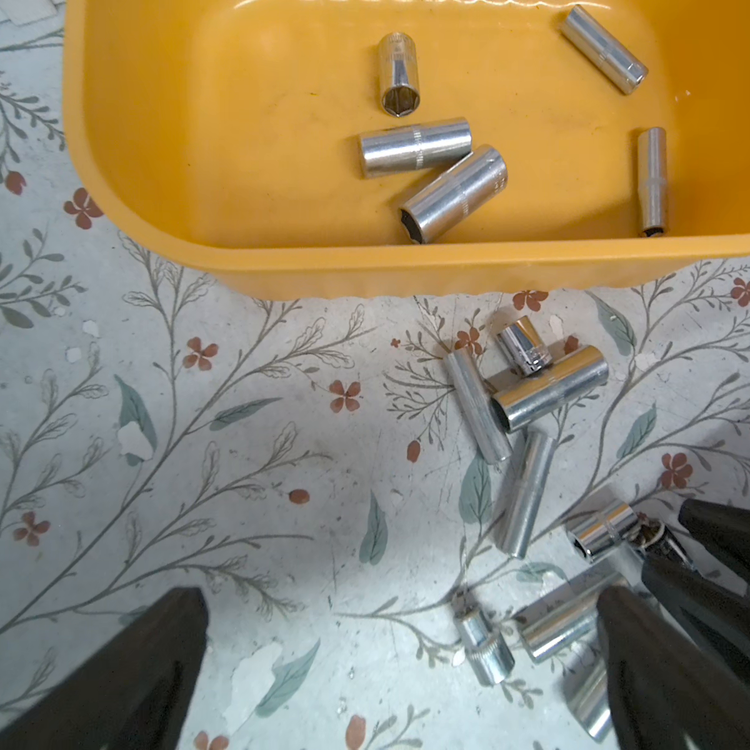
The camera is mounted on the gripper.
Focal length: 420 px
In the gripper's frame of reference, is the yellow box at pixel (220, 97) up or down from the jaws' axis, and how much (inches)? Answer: 4.2 in up
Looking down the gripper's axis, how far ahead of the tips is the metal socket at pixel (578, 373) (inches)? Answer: around 3.6 in
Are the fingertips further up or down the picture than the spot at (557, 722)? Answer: up
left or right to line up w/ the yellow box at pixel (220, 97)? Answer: left
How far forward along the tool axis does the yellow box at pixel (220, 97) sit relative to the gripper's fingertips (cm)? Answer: around 16.1 cm
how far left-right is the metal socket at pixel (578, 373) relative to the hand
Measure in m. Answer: 0.068 m to the right
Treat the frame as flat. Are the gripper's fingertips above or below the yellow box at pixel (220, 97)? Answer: below
